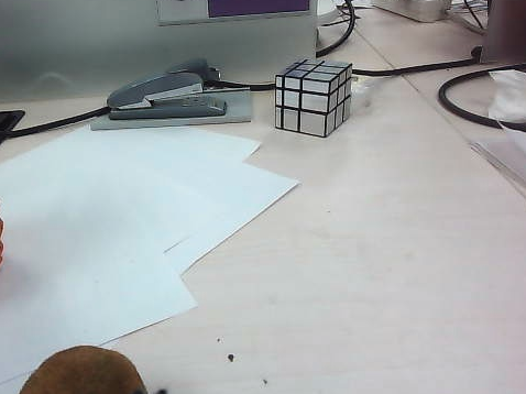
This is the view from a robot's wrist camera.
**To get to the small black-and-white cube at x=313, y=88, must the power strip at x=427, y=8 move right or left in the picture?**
Left

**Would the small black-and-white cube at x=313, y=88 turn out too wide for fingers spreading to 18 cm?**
Nope

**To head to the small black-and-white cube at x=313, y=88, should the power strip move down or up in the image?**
Down

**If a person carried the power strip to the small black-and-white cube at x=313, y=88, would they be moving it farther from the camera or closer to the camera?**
Closer

